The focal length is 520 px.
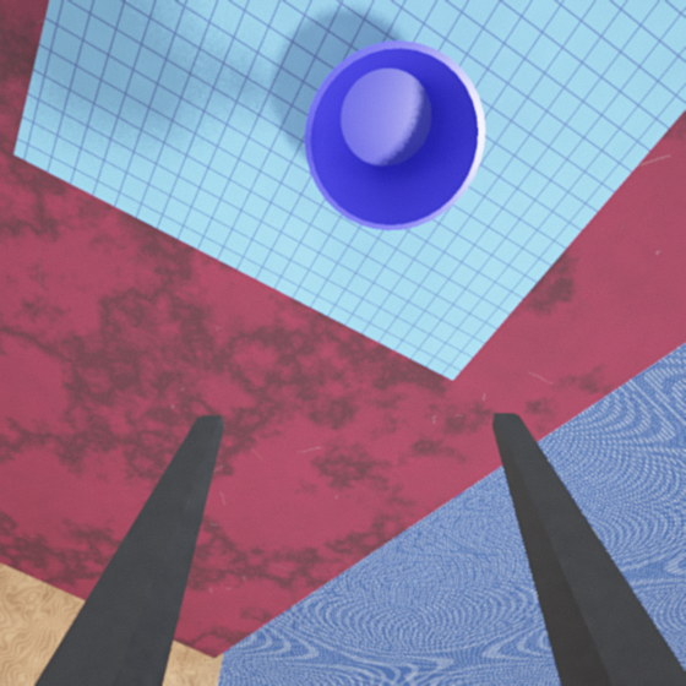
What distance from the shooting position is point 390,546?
171.9 cm

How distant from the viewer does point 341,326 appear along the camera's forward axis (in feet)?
1.377

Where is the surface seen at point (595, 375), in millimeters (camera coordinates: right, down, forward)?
(215, 28, 440)

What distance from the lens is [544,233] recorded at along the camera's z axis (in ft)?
1.230

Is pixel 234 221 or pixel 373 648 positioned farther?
pixel 373 648

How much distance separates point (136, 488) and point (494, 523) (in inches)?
54.64

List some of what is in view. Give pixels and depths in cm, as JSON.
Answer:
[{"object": "cup", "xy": [395, 135], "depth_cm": 33.8}]

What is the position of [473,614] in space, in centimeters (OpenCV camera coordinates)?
(48.1, 100.0, 191.2)

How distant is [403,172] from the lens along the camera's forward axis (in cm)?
33.5

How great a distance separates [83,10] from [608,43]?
315 millimetres

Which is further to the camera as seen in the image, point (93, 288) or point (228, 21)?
point (93, 288)

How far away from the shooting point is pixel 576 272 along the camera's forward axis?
0.391 meters

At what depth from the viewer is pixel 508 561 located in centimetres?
174.7

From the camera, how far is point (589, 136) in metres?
0.340

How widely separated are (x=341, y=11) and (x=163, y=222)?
18.2 cm

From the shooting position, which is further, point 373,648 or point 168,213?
point 373,648

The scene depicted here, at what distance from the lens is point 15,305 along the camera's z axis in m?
0.415

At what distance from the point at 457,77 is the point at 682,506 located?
5.838 feet
